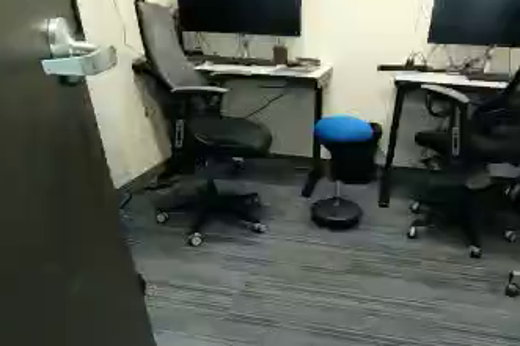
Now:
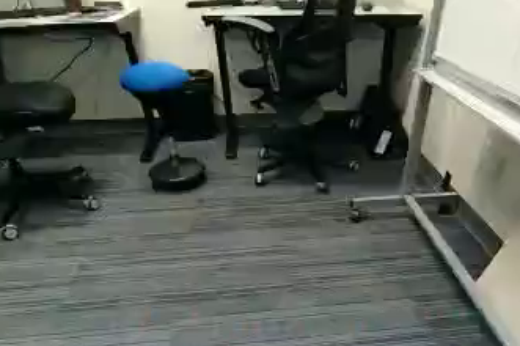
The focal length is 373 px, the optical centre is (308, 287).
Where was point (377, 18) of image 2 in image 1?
out of view
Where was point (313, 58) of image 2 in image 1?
[500, 129]
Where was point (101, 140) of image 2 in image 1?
[270, 171]
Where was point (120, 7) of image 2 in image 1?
[317, 63]
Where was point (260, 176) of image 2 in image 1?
[413, 230]
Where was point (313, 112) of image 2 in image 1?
[481, 177]
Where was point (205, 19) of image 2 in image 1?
[396, 83]
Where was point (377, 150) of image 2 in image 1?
out of view
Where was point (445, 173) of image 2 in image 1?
out of view
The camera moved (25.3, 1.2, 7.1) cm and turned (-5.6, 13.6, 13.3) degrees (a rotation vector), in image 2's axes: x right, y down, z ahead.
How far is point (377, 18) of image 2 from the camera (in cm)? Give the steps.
In image 1: out of view, so can't triangulate
Estimated depth: about 208.6 cm
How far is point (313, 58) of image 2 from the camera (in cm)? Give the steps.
In image 1: (500, 129)
Lens distortion: small
Without the rotation = (500, 129) rotated by (5.6, -13.6, -13.3) degrees = (363, 69)
Disparity in x = 363 - 313 = 50 px
Pixels from centre = 363 - 308 = 55 px
Depth = (focal length * move right - pixels from centre * move ahead) / disparity = (373 * 25.3 - 55 * 7.1) / 50 = (9436.9 - 390.5) / 50 = 9046.4 / 50 = 180.9 cm
